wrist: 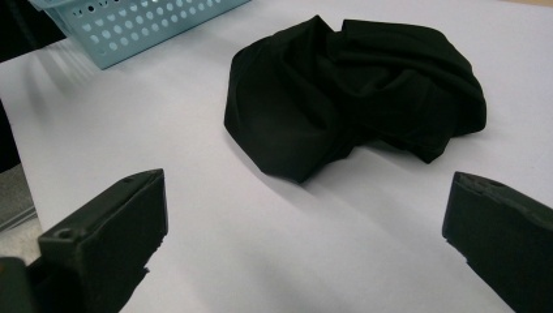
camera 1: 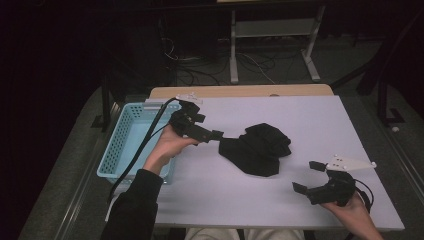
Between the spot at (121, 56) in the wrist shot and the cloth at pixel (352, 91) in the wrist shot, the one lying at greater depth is the spot at (121, 56) in the wrist shot.
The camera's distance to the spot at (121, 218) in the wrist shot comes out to 6.7 cm.
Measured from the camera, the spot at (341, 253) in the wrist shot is 16.1 cm away.
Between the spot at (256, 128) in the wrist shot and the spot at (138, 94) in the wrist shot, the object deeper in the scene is the spot at (138, 94) in the wrist shot.
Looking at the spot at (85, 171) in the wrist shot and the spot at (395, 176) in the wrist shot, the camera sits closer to the spot at (395, 176) in the wrist shot.
